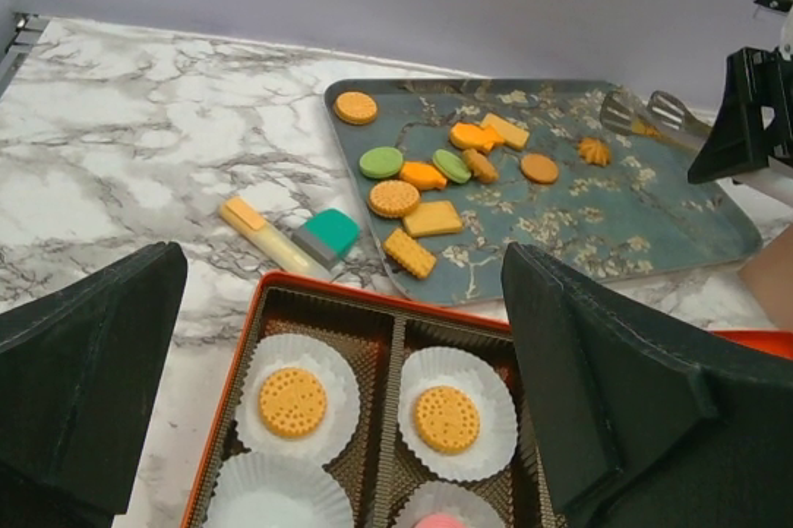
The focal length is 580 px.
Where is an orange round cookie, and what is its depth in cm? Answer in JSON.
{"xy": [293, 398], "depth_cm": 39.8}
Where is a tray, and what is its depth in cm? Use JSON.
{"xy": [628, 218], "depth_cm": 62.1}
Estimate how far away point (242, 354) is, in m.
0.39
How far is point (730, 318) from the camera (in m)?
0.56
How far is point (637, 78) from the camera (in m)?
0.80
